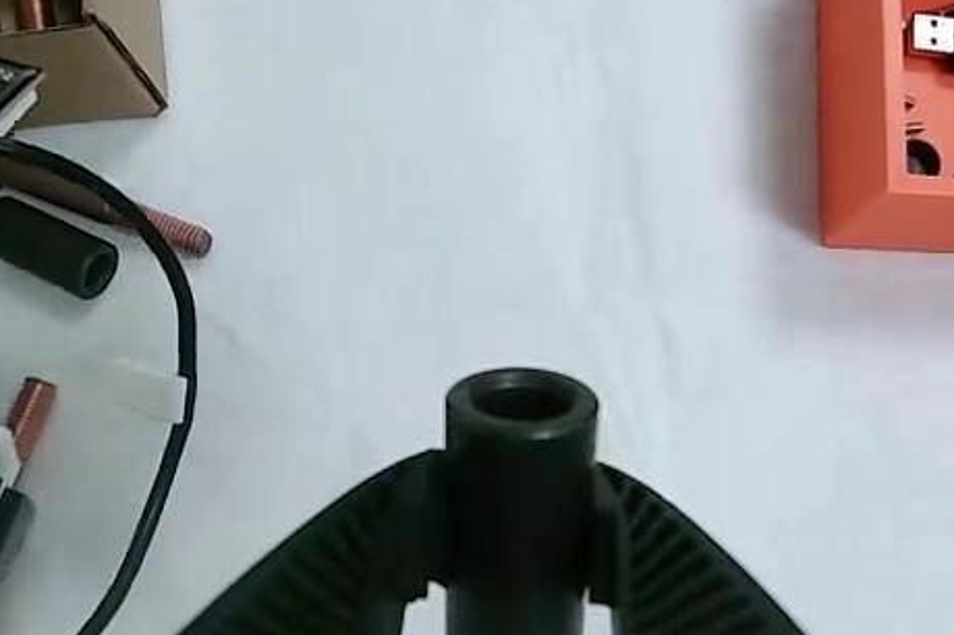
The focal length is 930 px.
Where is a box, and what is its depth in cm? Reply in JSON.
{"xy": [94, 54], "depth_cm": 25.5}
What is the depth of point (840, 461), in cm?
28.0
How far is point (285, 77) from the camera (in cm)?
29.5
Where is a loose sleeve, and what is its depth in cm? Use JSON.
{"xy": [46, 247], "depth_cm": 26.6}
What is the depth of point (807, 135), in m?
0.299
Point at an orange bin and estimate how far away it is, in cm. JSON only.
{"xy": [861, 102], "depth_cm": 26.5}
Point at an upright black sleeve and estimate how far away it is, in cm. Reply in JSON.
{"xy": [519, 449], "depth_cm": 12.4}
